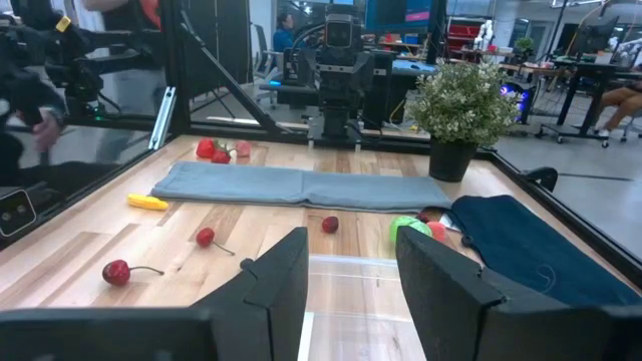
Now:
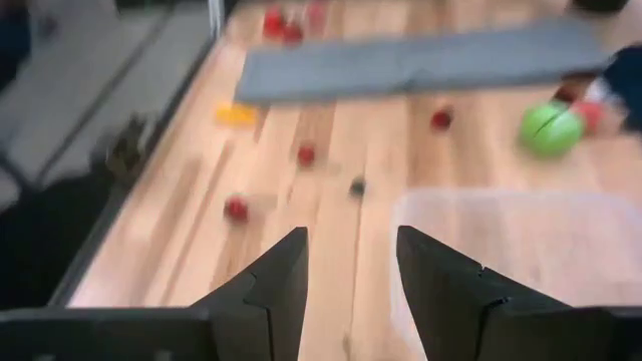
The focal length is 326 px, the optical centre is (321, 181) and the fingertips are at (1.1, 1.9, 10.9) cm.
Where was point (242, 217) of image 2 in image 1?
[122, 278]
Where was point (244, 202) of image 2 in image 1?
[130, 267]
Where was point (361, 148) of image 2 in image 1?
[258, 239]
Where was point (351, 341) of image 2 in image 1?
out of view
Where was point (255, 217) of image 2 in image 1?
[137, 281]
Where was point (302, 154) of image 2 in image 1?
[201, 237]
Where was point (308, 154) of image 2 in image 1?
[207, 238]
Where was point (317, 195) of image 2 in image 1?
[207, 268]
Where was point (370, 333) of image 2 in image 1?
out of view
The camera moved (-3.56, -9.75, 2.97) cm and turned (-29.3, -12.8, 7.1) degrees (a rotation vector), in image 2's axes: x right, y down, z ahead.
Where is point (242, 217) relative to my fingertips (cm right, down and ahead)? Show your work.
Same point in image 1: (122, 278)
Lens distortion: small
With the camera's turn undone = (122, 278) rotated by (29.3, 12.8, -7.1) degrees = (218, 123)
Shift in y = 123 - 217 = -94 px
Pixels from centre = 123 - 181 = -58 px
Depth = (focal length * move down - pixels from centre * move ahead) / shift = (326 * (-9.75) - (-58) * 2.97) / (-94) = (-3178.5 - (-172.26)) / (-94) = -3006.24 / (-94) = 32.0 cm
Right of the camera = (x - centre x) * depth / focal length = (242 - 321) * 32.0 / 326 = -7.8 cm
Down from the camera = (y - centre y) * depth / focal length = (217 - 181) * 32.0 / 326 = 3.5 cm
From the fingertips = (right, down, depth) - fingertips = (-7.8, 3.5, 32.0) - (1.1, 1.9, 10.9) = (-8.9, 1.6, 21.1) cm
Between the fingers? no
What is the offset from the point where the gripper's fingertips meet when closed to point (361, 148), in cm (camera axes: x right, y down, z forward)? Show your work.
Same point in image 1: (258, 239)
Lens distortion: small
With the camera's turn undone = (258, 239) rotated by (29.3, 12.8, -7.1) degrees = (329, 71)
Shift in y = 71 - 148 = -77 px
Pixels from centre = 71 - 181 = -110 px
Depth = (focal length * move down - pixels from centre * move ahead) / shift = (326 * (-9.75) - (-110) * 2.97) / (-77) = (-3178.5 - (-326.7)) / (-77) = -2851.8 / (-77) = 37.0 cm
Right of the camera = (x - centre x) * depth / focal length = (361 - 321) * 37.0 / 326 = 4.5 cm
Down from the camera = (y - centre y) * depth / focal length = (148 - 181) * 37.0 / 326 = -3.7 cm
From the fingertips = (right, down, depth) - fingertips = (4.5, -3.7, 37.0) - (1.1, 1.9, 10.9) = (3.4, -5.6, 26.1) cm
Between the fingers? no
